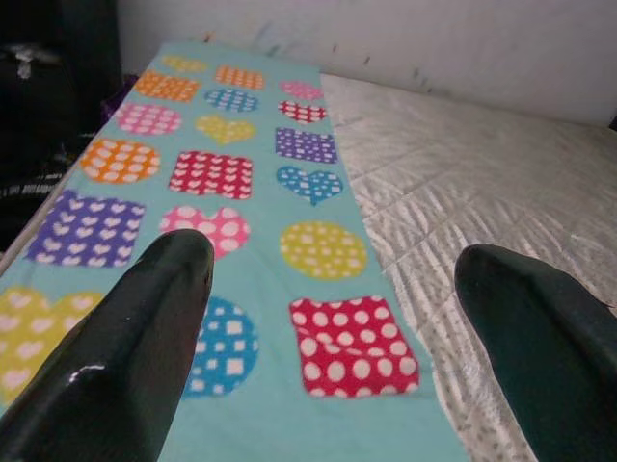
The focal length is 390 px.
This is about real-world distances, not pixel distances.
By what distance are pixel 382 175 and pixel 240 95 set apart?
42.4 cm

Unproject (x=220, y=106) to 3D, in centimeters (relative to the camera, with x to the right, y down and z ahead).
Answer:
(-21.7, -29.0, 90.8)

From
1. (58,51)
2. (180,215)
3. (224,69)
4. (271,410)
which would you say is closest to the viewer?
(271,410)

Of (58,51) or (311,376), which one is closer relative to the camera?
(311,376)

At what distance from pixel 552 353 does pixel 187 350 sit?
0.07 metres

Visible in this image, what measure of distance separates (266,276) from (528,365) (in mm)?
461

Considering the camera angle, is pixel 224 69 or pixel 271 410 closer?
pixel 271 410

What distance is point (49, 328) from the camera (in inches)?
15.66

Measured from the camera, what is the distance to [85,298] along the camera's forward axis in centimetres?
43.4

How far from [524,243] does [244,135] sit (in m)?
0.59

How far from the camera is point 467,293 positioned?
0.320 ft

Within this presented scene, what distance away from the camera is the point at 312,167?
78.5 centimetres

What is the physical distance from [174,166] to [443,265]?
48.3 cm

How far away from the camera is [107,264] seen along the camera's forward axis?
482mm

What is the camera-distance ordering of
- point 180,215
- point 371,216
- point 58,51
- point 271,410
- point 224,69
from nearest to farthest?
1. point 271,410
2. point 180,215
3. point 371,216
4. point 58,51
5. point 224,69

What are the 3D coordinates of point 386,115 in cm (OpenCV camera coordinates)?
(20.8, -33.2, 113.0)

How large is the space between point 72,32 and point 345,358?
0.98 metres

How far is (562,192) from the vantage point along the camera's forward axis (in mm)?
971

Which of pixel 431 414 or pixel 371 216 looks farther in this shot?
pixel 371 216

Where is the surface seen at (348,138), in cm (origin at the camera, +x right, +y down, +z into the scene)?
(8.3, -22.4, 94.4)

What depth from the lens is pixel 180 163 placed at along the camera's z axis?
0.69m

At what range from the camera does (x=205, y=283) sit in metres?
0.10

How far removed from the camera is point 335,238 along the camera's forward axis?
24.43 inches
